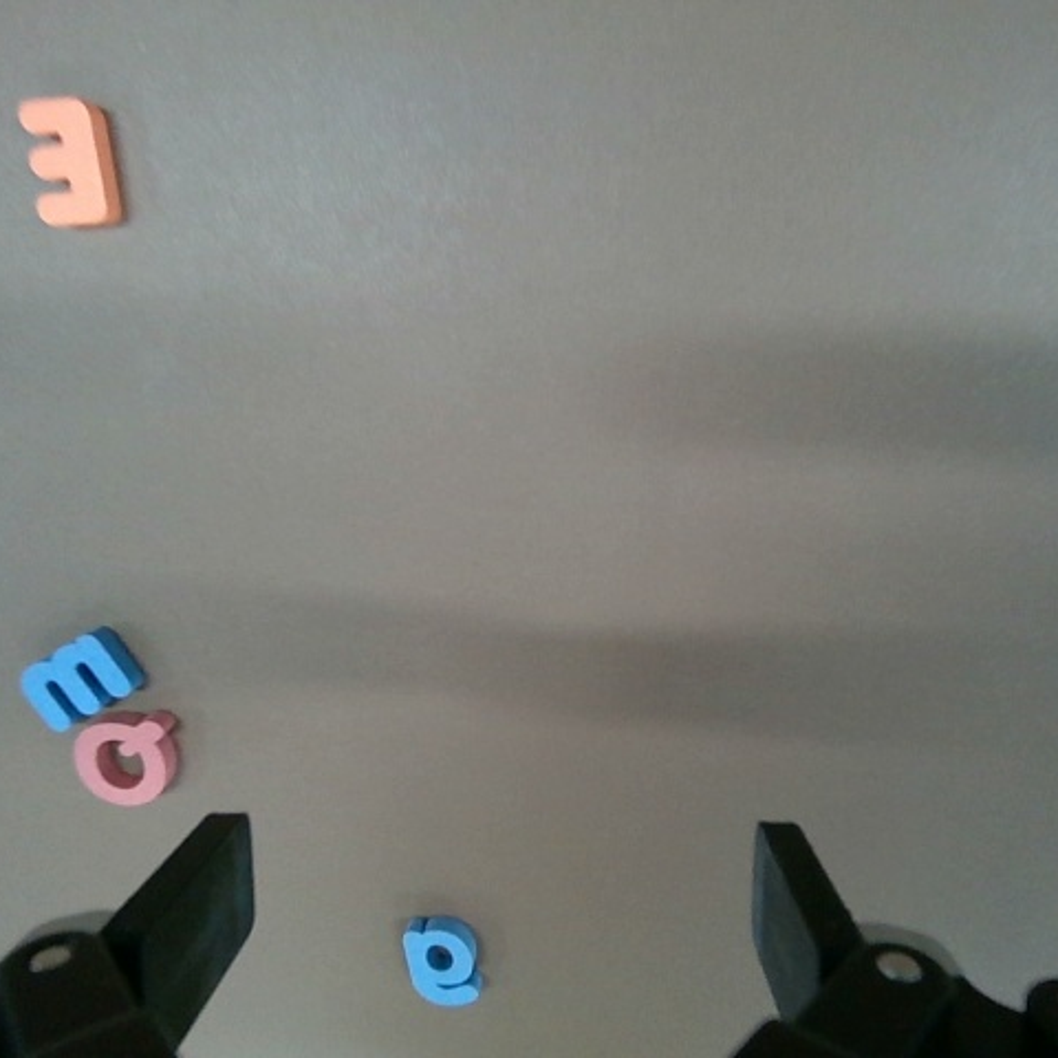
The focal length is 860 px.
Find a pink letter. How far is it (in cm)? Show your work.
Position in the image: (126, 757)
Edges: (73, 762), (177, 756)
Span in the image = sqrt((177 - 73)^2 + (762 - 756)^2) = 104 px
Actual span ≈ 3.5 cm
Distance from the camera = focal length * actual span / span in the image = 860 * 3.5 / 104 = 28.9 cm
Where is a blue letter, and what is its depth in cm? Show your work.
Position in the image: (439, 964)
Edges: (406, 962), (477, 962)
Span in the image = 477 - 406 = 71 px
Actual span ≈ 2.5 cm
Distance from the camera = focal length * actual span / span in the image = 860 * 2.5 / 71 = 30.3 cm
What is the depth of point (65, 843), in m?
0.307
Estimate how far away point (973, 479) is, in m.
0.240
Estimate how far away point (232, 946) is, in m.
0.144
